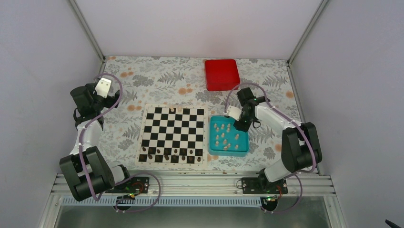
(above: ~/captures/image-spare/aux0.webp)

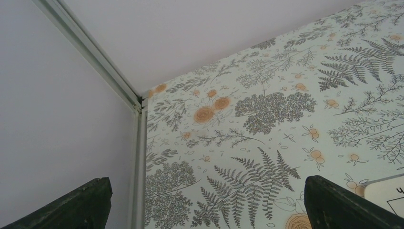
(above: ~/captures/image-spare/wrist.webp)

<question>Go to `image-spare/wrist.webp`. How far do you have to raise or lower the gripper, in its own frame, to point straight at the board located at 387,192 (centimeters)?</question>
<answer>Estimate: 9.9cm down.</answer>
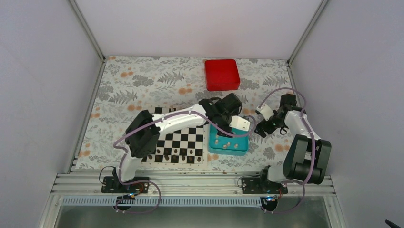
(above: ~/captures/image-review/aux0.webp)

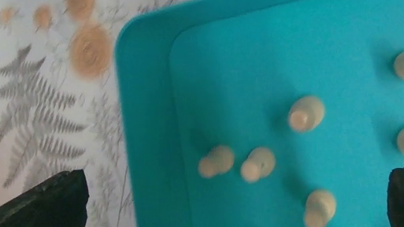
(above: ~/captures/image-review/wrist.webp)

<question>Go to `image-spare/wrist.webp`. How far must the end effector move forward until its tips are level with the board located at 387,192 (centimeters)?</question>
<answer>9.6cm ahead.</answer>
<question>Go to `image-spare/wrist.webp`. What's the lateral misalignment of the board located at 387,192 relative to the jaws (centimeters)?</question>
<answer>Approximately 19.7cm to the right.</answer>
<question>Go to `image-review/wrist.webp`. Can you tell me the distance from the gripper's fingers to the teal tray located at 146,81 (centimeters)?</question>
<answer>That's about 11.4cm.</answer>
